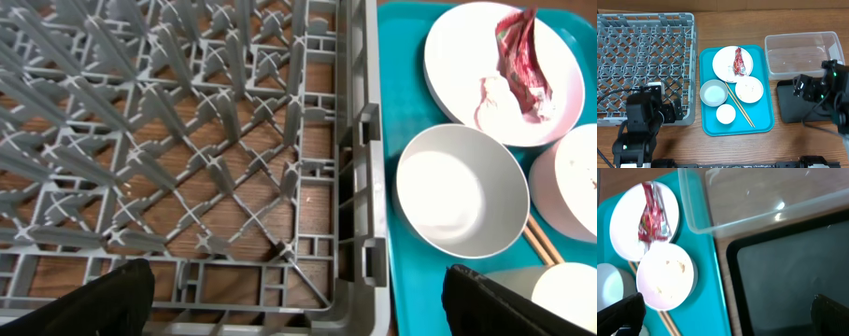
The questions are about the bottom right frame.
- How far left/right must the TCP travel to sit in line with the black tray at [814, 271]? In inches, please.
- Right: 5.8 inches.
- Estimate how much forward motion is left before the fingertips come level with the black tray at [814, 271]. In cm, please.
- Roughly 17.2 centimetres.
